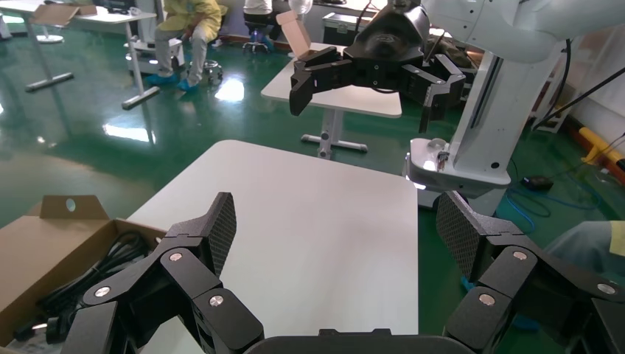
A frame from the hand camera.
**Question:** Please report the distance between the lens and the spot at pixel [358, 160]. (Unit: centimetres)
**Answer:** Depth: 271.3 cm.

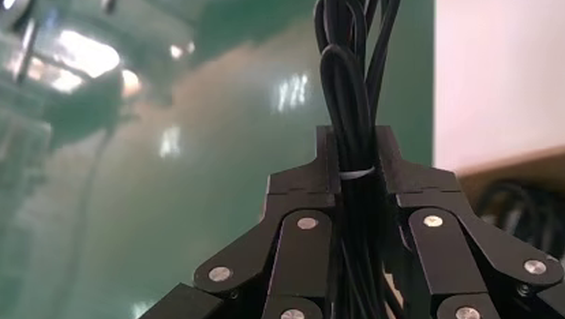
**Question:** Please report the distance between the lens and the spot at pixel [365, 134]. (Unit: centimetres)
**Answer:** Depth: 16.2 cm.

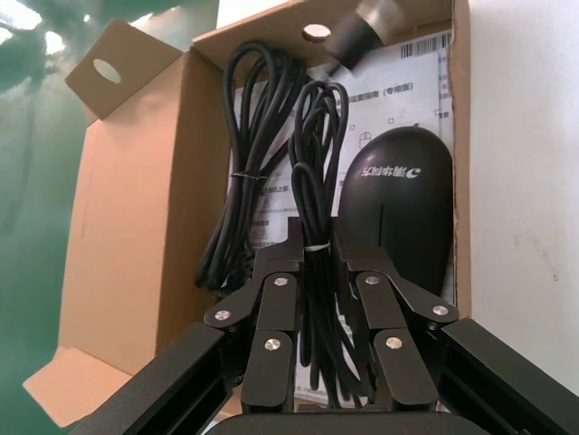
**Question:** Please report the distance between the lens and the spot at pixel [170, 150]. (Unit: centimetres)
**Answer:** Depth: 27.2 cm.

